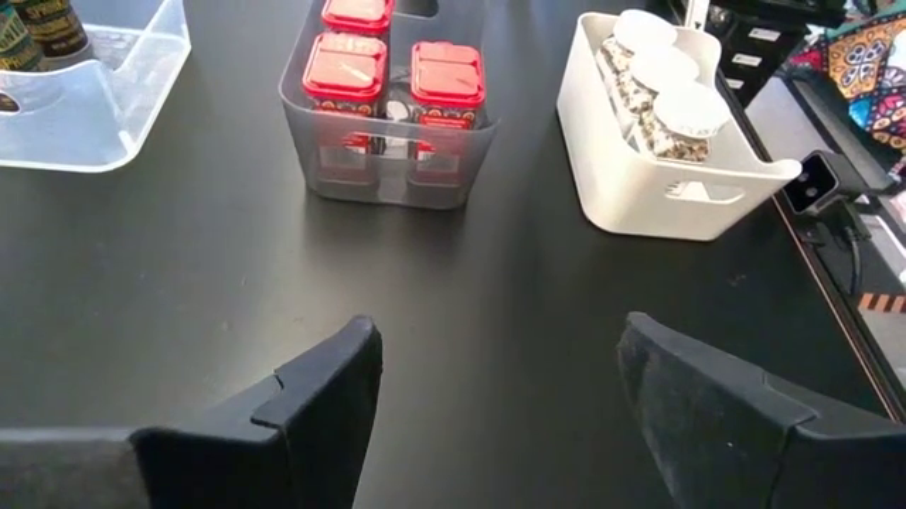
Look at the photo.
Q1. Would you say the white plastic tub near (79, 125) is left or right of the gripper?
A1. It's left for the white plastic tub near (79, 125).

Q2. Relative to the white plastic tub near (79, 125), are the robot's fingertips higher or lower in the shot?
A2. The robot's fingertips are lower in the shot.

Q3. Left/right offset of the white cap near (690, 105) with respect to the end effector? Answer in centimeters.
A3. For the white cap near (690, 105): 13.8 centimeters to the right.

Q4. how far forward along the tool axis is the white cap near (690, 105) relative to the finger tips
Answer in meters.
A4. 0.212 meters forward.

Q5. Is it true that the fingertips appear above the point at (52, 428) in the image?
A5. Yes.

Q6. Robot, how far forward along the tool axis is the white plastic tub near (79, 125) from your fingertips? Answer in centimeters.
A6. The white plastic tub near (79, 125): 20.1 centimeters.

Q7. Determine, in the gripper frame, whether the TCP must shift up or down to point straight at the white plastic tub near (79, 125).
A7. In the gripper's own frame, the vertical direction toward the white plastic tub near (79, 125) is up.

